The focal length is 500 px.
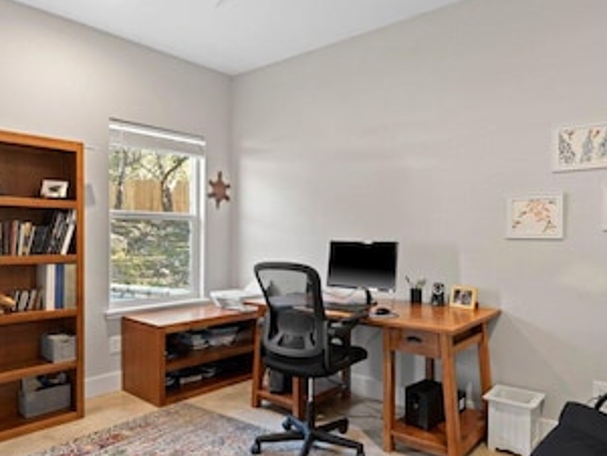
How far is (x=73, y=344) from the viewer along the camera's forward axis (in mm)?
3254

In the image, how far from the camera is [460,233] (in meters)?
3.14

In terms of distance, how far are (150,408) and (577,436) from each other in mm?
2666

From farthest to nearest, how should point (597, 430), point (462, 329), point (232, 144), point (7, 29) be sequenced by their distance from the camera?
point (232, 144)
point (7, 29)
point (462, 329)
point (597, 430)

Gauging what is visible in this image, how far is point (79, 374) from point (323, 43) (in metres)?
2.94

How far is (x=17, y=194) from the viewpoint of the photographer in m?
3.27

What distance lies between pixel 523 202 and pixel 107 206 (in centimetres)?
288

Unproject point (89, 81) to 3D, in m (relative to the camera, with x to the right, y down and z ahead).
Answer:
(-1.53, -1.05, 3.62)

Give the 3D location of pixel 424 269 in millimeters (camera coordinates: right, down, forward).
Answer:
(824, 280, 3319)

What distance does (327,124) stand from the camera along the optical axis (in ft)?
12.8

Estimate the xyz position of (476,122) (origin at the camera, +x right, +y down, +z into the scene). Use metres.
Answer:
(1.09, -0.66, 3.08)

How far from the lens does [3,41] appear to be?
320 centimetres

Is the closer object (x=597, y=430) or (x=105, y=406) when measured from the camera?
(x=597, y=430)

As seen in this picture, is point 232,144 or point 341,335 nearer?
point 341,335

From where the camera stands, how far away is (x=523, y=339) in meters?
2.85

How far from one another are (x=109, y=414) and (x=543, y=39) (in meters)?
3.55

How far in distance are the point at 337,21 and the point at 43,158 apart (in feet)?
7.27

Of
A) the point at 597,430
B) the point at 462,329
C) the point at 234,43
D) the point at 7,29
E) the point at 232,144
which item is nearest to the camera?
the point at 597,430

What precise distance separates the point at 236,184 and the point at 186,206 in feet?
1.71

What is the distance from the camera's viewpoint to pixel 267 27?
3572 millimetres

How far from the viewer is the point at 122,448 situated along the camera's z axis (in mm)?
2769

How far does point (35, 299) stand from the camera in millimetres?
3217
